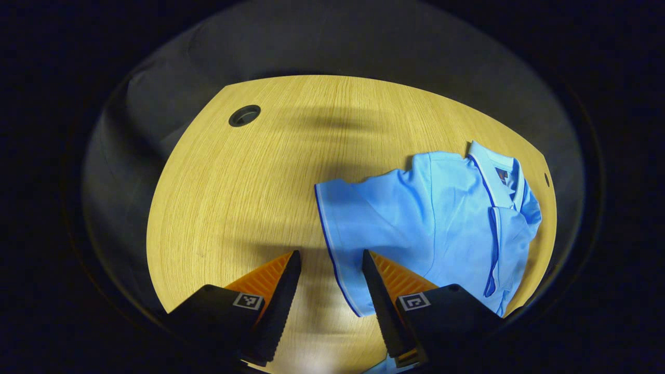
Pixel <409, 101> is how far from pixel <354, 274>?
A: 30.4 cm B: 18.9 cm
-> A
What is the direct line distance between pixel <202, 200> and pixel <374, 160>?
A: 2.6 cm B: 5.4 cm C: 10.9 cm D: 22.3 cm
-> D
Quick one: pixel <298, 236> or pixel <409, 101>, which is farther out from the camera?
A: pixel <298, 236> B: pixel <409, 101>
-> B
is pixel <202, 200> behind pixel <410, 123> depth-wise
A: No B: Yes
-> A
